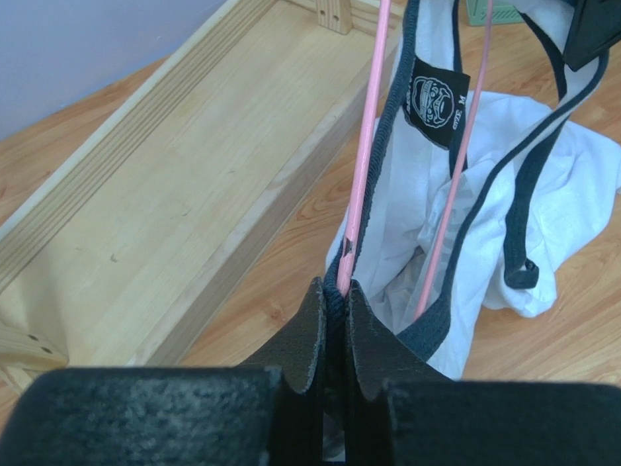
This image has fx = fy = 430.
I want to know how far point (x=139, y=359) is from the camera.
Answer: I'd say 0.389 meters.
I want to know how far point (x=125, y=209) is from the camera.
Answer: I'd say 0.515 meters.
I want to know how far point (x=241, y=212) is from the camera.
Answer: I'd say 0.487 meters.
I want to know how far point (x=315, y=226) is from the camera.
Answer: I'd say 0.471 meters.
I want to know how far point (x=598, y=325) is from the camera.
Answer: I'd say 0.380 meters.
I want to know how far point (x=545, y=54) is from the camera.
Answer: I'd say 0.518 meters.
